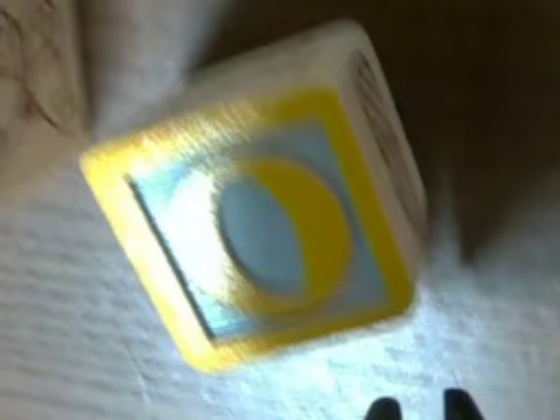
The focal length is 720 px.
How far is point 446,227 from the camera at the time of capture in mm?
107

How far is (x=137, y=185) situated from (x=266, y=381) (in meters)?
0.06

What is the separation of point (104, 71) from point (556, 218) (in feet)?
0.23

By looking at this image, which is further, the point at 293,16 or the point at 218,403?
the point at 218,403

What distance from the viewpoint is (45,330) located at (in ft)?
0.43

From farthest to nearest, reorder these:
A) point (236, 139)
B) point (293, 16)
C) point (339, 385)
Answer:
1. point (339, 385)
2. point (293, 16)
3. point (236, 139)

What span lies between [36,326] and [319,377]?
0.05m

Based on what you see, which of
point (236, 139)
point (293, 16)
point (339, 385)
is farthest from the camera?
point (339, 385)

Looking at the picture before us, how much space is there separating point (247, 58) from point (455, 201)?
37 millimetres

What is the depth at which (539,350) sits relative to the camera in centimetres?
11.2

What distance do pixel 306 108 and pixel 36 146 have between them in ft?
0.14

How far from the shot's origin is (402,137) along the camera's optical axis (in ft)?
0.32

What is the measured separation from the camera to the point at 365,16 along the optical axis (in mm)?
96

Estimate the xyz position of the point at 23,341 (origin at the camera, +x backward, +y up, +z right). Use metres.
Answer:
(-0.133, -0.023, -0.043)

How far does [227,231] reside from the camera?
80 millimetres

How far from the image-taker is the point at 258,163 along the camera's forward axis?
0.08 meters

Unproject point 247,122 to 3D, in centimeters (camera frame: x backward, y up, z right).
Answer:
(-7.4, 0.9, -0.3)

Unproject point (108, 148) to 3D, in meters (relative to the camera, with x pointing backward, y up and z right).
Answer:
(-0.079, 0.007, -0.018)

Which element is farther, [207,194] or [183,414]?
[183,414]

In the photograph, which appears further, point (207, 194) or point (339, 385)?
point (339, 385)

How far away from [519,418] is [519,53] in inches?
2.47

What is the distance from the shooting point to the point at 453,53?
0.314ft

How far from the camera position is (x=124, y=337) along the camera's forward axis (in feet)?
0.42
